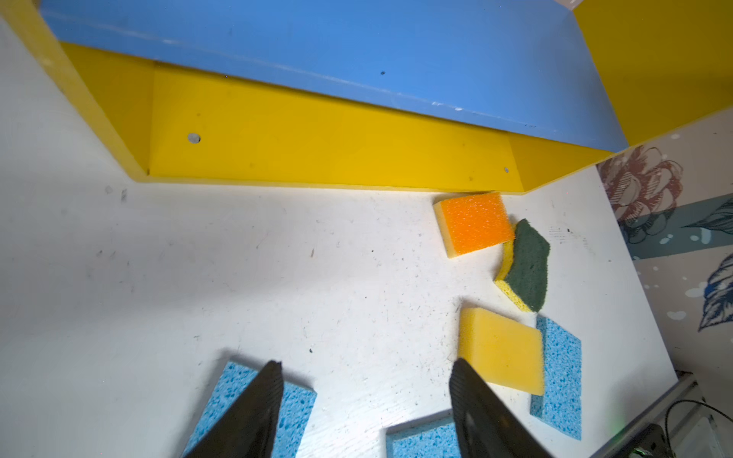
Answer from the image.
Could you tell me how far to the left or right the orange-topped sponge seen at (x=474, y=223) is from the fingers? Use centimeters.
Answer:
Maybe 14.6 cm to the right.
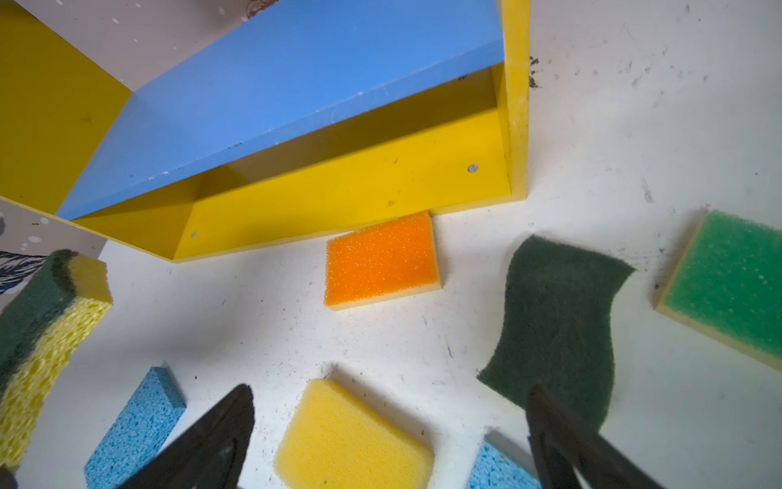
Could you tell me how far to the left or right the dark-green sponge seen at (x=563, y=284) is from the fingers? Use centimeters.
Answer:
Maybe 12.0 cm to the right.
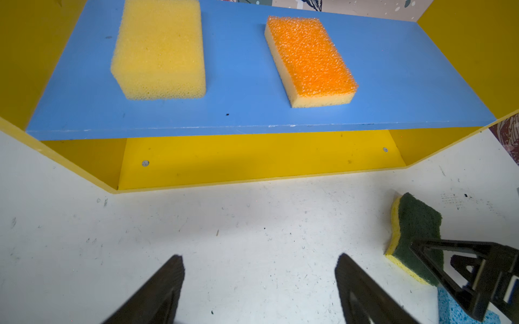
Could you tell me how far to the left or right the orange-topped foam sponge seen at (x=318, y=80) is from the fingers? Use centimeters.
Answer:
Maybe 5.9 cm to the right.
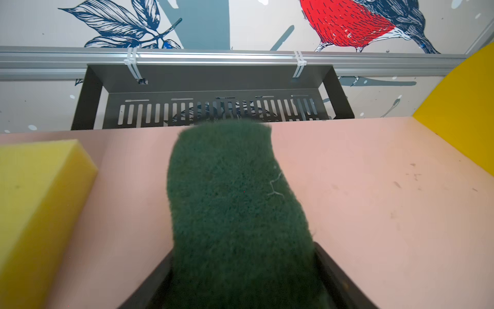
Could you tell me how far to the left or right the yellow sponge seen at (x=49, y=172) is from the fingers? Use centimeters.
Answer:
Maybe 11.1 cm to the left.
